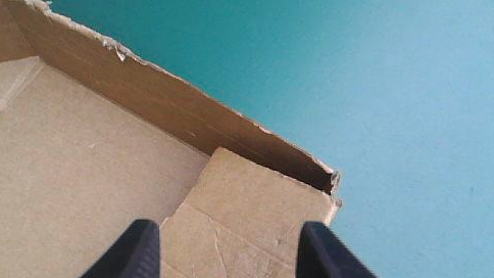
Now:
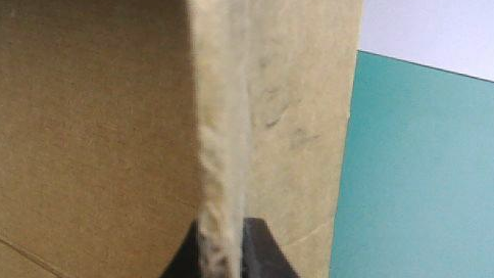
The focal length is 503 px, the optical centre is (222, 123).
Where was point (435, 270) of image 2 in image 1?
[371, 110]
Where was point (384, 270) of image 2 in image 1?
[324, 104]
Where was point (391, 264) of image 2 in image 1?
[332, 99]
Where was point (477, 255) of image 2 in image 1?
[413, 102]
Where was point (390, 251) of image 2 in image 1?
[333, 88]
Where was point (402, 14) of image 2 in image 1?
out of view
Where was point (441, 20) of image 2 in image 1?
out of view
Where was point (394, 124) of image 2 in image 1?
out of view
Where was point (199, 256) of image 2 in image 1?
on the gripper
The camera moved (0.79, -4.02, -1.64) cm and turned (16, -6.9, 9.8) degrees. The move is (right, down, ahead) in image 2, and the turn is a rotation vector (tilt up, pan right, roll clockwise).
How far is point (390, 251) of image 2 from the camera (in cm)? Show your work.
In image 1: (333, 88)
Lens distortion: small
Corrected for the turn = (333, 88) rotated by (-16, 6.9, -9.8) degrees = (405, 206)
Shift in y = 206 - 251 = -45 px
Pixels from centre = 206 - 123 = 83 px
Depth = (focal length * move down - pixels from centre * move ahead) / shift = (503 * (-4.02) - 83 * (-1.64)) / (-45) = (-2022.06 - (-136.12)) / (-45) = -1885.94 / (-45) = 41.9 cm
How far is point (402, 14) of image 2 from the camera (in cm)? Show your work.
In image 1: out of view, so can't triangulate
Depth: about 173.5 cm
